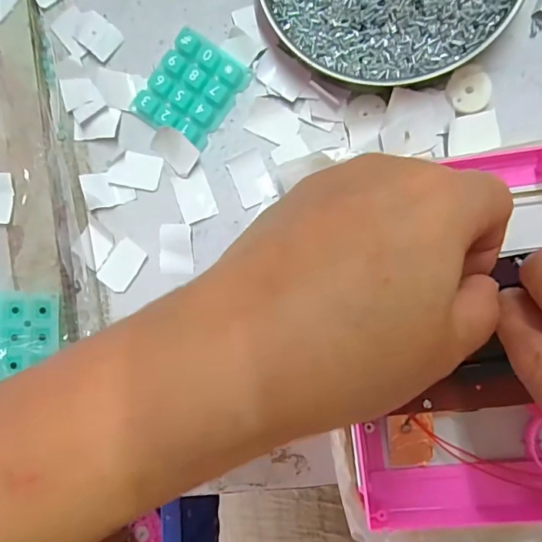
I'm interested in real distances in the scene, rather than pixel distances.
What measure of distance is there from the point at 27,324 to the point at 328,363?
0.20m

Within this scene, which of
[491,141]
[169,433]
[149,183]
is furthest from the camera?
[149,183]

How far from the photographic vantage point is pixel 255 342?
0.364ft

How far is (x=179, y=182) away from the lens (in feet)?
0.89

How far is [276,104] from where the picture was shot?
262mm

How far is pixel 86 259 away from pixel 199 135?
0.322 feet

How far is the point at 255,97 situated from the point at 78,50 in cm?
10.9

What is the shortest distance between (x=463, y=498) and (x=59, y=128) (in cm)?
29.5

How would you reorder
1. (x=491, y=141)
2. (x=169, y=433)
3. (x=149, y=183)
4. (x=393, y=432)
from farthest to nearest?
(x=149, y=183) > (x=491, y=141) > (x=393, y=432) > (x=169, y=433)

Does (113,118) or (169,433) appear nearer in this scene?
(169,433)

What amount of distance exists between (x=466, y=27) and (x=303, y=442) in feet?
0.76

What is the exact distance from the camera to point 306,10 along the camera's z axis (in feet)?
0.82

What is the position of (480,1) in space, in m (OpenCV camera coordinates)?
(0.102, -0.132, 0.228)

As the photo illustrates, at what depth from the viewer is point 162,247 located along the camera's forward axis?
10.62 inches

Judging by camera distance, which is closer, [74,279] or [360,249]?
[360,249]

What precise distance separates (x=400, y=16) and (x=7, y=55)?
22.5 centimetres

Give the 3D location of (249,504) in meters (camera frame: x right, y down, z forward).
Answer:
(-0.016, 0.167, 0.333)

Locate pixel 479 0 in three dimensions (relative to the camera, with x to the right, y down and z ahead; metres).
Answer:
(0.102, -0.132, 0.228)

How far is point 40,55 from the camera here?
27.7 cm

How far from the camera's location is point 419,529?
0.707ft

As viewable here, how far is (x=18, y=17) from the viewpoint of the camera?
0.28 metres

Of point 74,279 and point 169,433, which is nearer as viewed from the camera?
point 169,433

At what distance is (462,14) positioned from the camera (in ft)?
0.75
